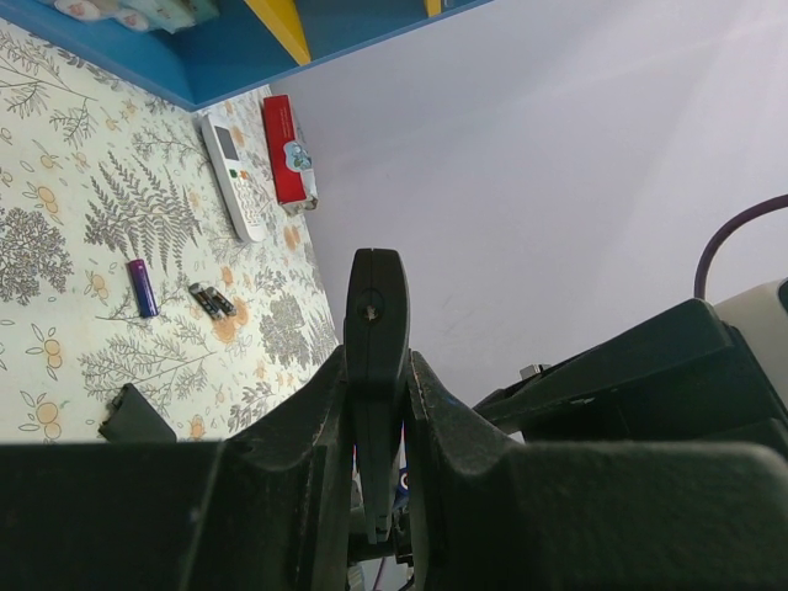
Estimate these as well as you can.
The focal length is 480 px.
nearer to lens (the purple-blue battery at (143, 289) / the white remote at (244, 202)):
the purple-blue battery
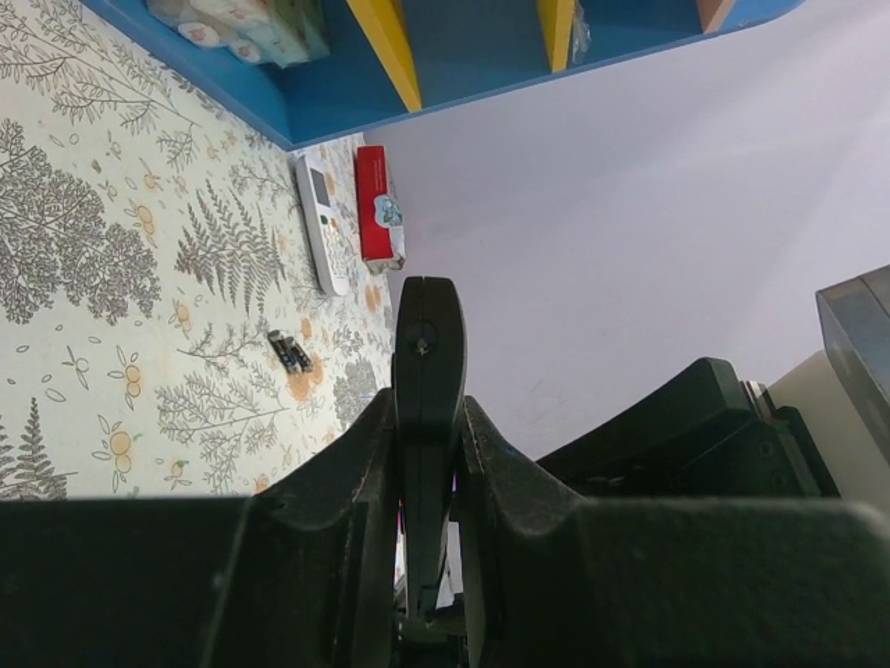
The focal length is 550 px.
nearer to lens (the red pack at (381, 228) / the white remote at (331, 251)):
the white remote
